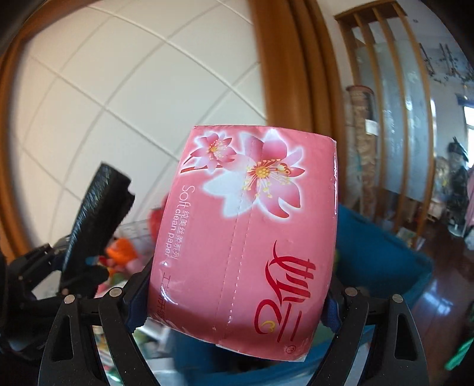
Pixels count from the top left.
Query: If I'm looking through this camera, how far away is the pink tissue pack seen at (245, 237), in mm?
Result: 80 mm
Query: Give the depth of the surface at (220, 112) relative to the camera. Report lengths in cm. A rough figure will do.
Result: 75 cm
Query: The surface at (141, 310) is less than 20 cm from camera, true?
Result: yes
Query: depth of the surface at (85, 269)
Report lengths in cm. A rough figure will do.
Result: 11 cm
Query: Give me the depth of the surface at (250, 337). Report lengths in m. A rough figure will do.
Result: 0.07 m
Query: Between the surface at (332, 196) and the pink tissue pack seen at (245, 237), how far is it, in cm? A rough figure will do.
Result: 5 cm
